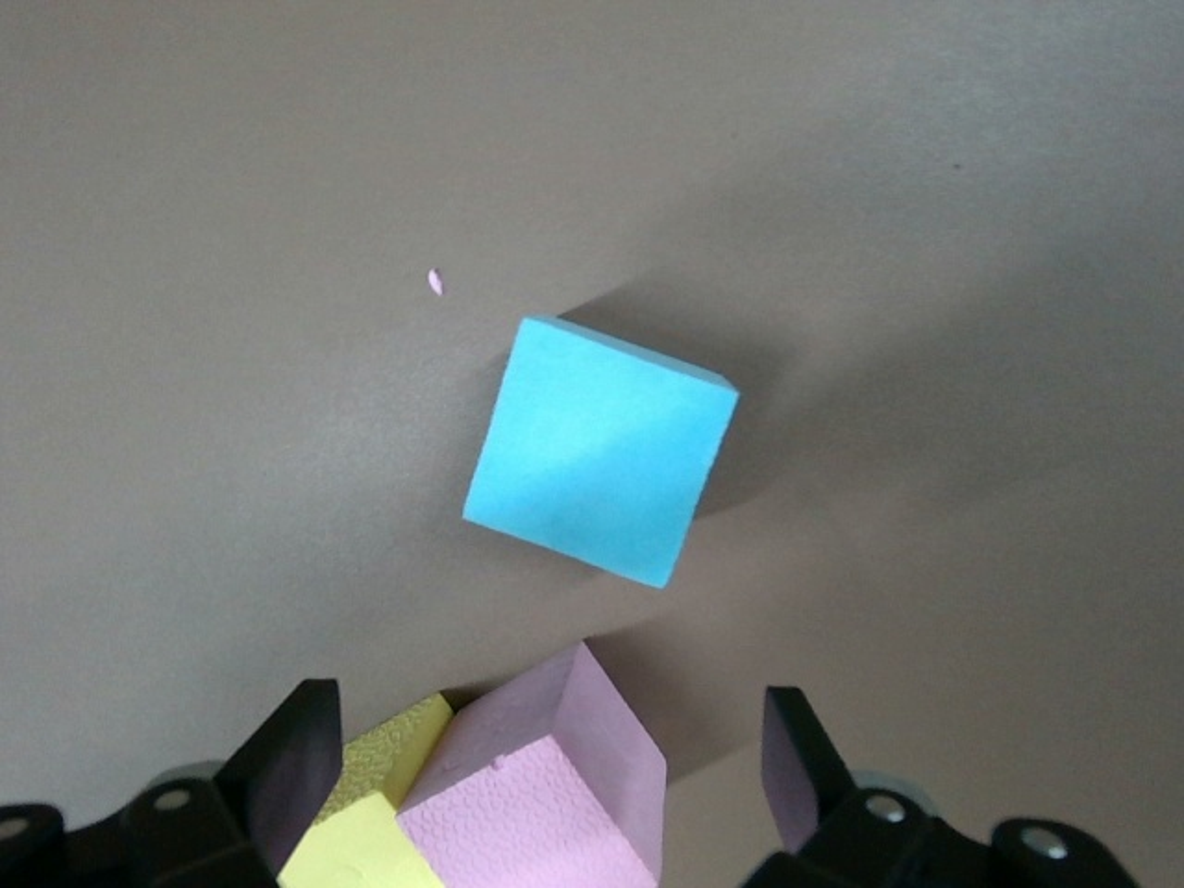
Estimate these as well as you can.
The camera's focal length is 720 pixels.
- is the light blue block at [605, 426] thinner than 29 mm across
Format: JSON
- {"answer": false}
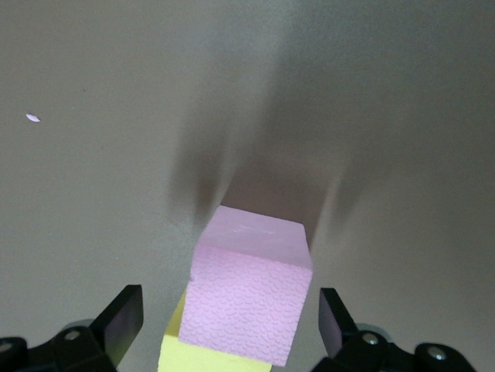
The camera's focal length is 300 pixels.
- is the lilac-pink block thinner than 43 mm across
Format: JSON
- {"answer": false}
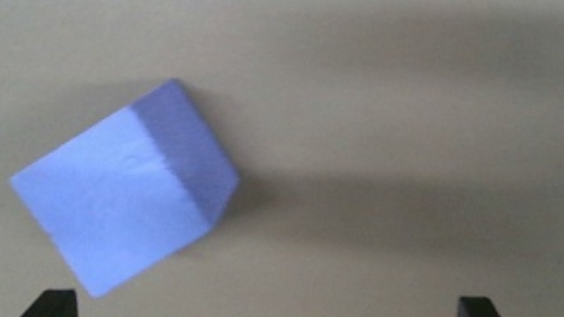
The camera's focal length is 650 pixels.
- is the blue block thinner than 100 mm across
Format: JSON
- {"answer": true}
